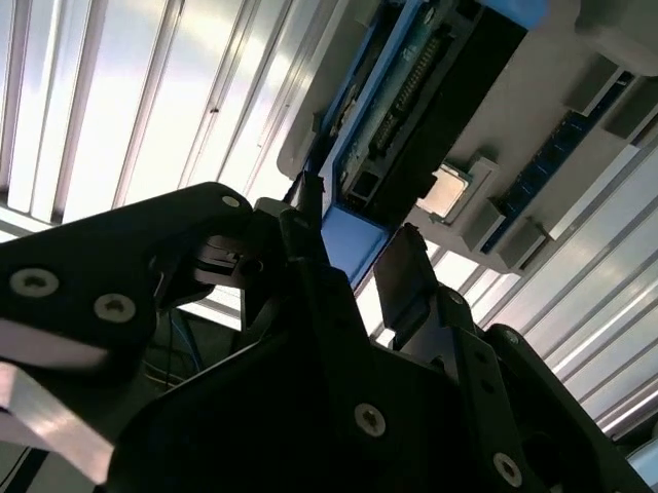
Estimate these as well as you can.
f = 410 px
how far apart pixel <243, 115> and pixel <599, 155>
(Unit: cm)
~24.5 cm
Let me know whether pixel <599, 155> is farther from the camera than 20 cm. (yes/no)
Yes
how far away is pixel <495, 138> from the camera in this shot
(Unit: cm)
~26.9 cm
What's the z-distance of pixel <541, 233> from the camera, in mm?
~287 mm
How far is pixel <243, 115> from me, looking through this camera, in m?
~0.270 m
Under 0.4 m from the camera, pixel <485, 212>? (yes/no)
Yes
